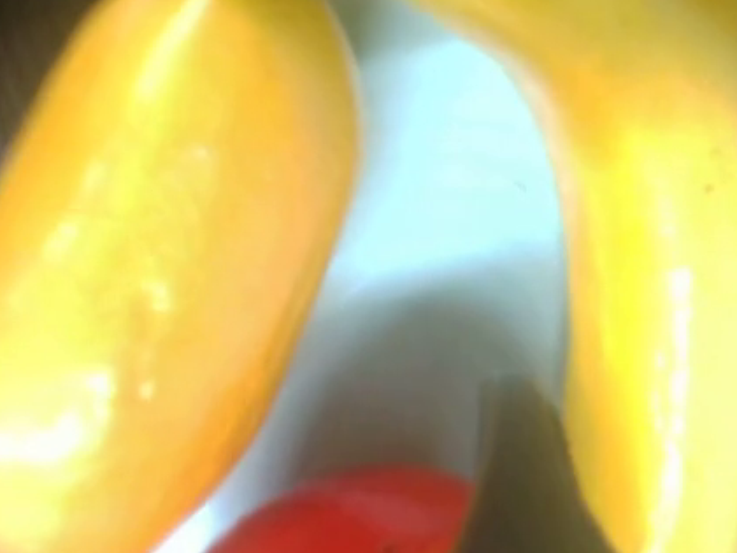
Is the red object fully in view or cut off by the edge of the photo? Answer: Cut off by the edge
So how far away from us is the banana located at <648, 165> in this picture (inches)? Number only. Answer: 6.5
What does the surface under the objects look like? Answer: It is a pale, whitish surface with a shadow across part of it.
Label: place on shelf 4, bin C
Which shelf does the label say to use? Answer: Shelf 4
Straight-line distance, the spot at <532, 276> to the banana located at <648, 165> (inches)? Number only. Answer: 2.1
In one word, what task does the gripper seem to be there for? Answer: Picking
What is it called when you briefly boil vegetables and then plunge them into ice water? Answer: Blanching
